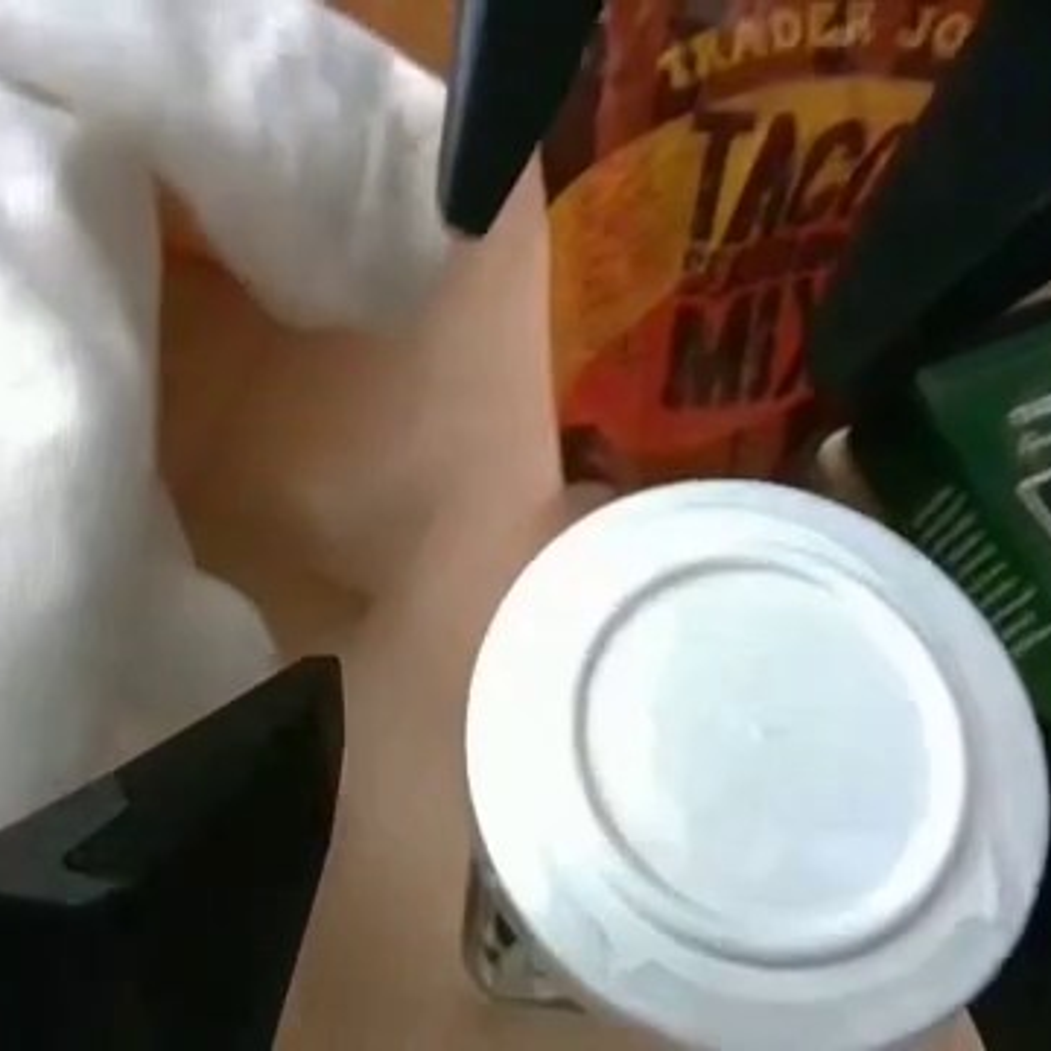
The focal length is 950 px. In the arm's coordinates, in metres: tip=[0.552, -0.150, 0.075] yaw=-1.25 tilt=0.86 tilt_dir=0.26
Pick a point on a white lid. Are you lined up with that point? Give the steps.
White lid: at (757, 763)
Where the gripper would land if it went straight down: (583, 697)
Offset right in the picture ≈ 0.008 m
Offset up in the picture ≈ -0.018 m
Picture right, in the arm's axes = (cos(yaw), sin(yaw)) = (cos(-1.25), sin(-1.25)) = (0.315, -0.949)
Picture up, in the arm's axes = (-sin(yaw), cos(yaw)) = (0.949, 0.315)
Move = offset right × picture right + offset up × picture up = 0.008 × (0.315, -0.949) + (-0.018) × (0.949, 0.315) = (-0.015, -0.013) m
Goal = tip + move = (0.552, -0.150) + (-0.015, -0.013) = (0.537, -0.163) m
Distance to move = √((-0.015)² + (-0.013)²) = 0.01985 m
Lined up (within 0.02 m)? 0.01985 < 0.02, so yes
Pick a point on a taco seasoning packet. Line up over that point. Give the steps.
Taco seasoning packet: at (742, 103)
Where the gripper would land if it went straight down: (583, 697)
Offset right in the picture ≈ 0.022 m
Offset up in the picture ≈ 0.077 m
Picture right, in the arm's axes = (cos(yaw), sin(yaw)) = (cos(-1.25), sin(-1.25)) = (0.315, -0.949)
Picture up, in the arm's axes = (-sin(yaw), cos(yaw)) = (0.949, 0.315)
Move = offset right × picture right + offset up × picture up = 0.022 × (0.315, -0.949) + 0.077 × (0.949, 0.315) = (0.080, 0.003) m
Goal = tip + move = (0.552, -0.150) + (0.080, 0.003) = (0.632, -0.147) m
Distance to move = √(0.080² + 0.003²) = 0.080 m
Lined up already (within 0.02 m)? 0.080 ≥ 0.02, so no
